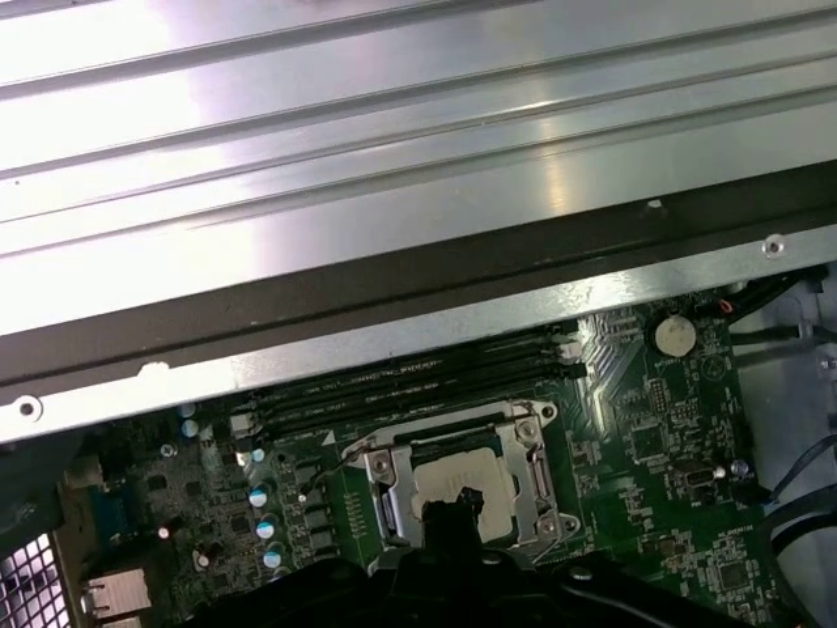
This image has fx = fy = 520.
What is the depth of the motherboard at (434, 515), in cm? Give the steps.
Real span ≈ 28.6 cm
Edges: (156, 567), (751, 456)
Span in pixels = √((751 - 156)² + (567 - 456)²) = 605 px
Depth = focal length × real span / span in pixels = 520 × 28.6 / 605 = 24.6 cm
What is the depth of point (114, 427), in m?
0.238
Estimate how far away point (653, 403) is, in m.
0.251
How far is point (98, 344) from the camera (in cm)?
9.0
